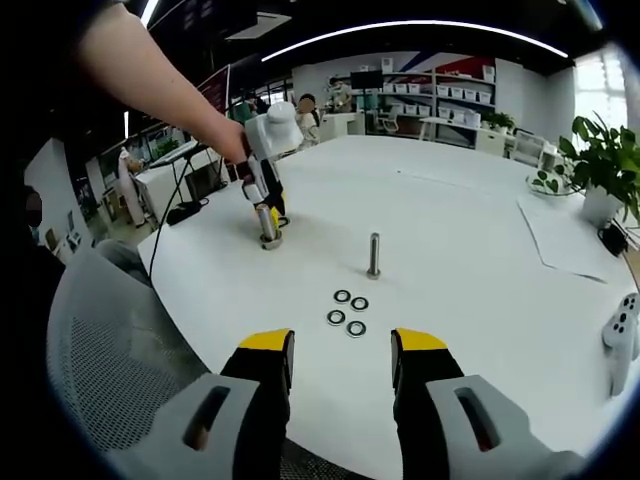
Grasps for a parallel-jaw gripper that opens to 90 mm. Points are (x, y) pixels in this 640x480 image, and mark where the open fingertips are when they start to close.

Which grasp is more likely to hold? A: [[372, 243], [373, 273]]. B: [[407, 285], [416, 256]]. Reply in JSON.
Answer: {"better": "A", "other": "misses"}

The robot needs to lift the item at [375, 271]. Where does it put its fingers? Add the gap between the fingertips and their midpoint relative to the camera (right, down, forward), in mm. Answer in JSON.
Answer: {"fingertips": [[359, 260], [388, 253]], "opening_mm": 36, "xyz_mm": [44, 20, 235]}

